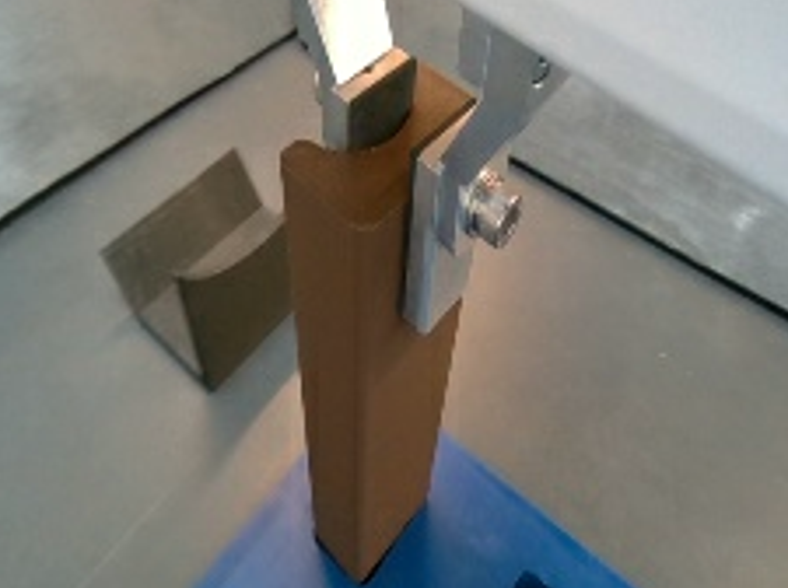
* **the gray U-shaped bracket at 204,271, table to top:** 0.065 m
